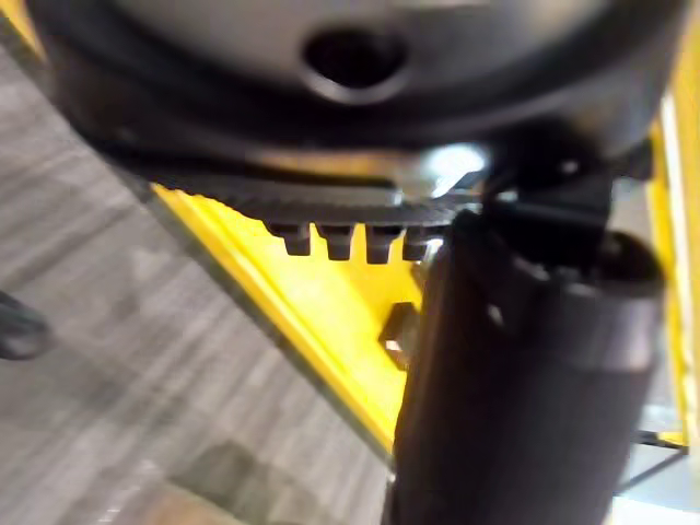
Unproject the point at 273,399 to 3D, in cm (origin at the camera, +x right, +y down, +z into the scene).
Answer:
(-22.0, 29.4, 79.1)

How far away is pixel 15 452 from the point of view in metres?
0.447

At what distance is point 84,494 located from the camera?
1.660 feet

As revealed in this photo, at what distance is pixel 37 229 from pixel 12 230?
0.029m

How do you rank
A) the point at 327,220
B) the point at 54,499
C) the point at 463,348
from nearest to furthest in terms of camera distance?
the point at 463,348
the point at 327,220
the point at 54,499

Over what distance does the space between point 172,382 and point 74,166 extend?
40.6cm

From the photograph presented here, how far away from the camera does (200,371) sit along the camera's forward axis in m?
0.659

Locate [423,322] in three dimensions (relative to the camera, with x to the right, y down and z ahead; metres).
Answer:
(0.011, 0.008, 0.062)

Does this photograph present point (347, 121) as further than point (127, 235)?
No

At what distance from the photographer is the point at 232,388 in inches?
27.95

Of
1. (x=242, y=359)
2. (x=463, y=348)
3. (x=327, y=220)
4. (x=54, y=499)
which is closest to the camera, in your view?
(x=463, y=348)

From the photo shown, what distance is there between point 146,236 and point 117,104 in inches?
26.10

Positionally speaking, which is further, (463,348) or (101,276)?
(101,276)

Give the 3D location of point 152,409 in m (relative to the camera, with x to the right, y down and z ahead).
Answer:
(-0.384, 0.237, 0.589)

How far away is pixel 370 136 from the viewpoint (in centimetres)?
5.3

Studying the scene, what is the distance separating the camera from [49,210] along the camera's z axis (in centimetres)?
50.0

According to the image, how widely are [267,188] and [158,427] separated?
2.308ft

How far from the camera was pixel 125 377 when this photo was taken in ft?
1.839

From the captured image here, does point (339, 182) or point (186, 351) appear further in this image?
point (186, 351)

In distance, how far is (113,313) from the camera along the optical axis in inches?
21.80

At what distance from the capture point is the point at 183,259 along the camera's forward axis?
64.8cm

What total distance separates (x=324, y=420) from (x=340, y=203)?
953 millimetres

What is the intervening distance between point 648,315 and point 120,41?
0.081 metres
